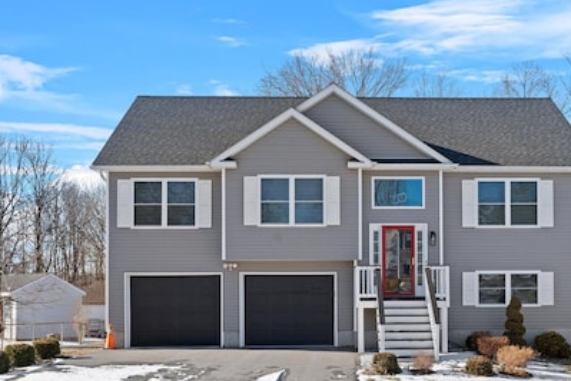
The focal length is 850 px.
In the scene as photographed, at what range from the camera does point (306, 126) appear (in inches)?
888

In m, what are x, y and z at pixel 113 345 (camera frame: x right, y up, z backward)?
(-4.67, -4.24, -23.38)

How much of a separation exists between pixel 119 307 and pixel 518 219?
1130 cm

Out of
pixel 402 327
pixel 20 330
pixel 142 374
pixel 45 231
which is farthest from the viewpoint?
pixel 45 231

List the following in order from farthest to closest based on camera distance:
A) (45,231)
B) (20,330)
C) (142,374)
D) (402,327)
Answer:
(45,231) > (20,330) > (402,327) > (142,374)

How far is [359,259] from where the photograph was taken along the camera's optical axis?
22.3 m

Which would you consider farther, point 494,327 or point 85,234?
point 85,234

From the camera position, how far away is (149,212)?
23435 millimetres

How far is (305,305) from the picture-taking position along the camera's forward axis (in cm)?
2329

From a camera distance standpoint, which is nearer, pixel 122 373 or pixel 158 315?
pixel 122 373

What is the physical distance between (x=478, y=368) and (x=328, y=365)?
3.37 metres

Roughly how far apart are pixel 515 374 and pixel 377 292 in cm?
515

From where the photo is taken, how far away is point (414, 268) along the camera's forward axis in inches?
899

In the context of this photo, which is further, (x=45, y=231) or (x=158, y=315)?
(x=45, y=231)

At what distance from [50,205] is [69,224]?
2.24 meters

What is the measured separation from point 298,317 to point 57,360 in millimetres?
6540

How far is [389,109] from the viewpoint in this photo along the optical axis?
26.5 meters

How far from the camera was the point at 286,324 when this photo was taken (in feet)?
76.2

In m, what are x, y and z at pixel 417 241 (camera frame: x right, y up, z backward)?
(3.58, -1.38, -22.86)

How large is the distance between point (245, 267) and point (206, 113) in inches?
221

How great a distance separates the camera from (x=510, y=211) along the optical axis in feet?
76.8

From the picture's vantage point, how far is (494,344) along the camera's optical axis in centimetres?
2010

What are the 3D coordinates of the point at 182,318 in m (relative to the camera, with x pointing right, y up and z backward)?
(-2.84, -3.54, -23.59)
